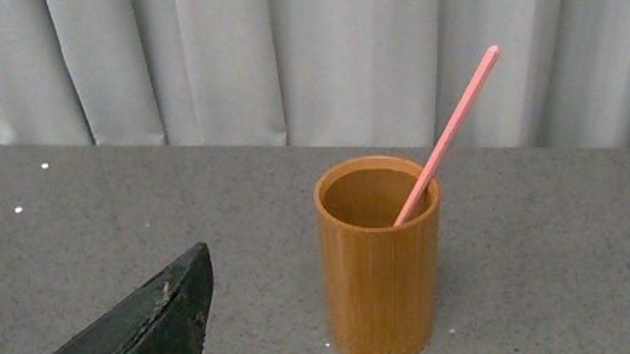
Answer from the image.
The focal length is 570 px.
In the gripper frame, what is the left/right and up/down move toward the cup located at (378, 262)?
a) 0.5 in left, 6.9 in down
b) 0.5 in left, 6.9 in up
a

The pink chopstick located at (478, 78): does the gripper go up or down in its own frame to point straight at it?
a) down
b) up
a

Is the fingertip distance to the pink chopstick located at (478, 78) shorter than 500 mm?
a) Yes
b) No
a

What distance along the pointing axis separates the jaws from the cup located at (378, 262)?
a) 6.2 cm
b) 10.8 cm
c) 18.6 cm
c

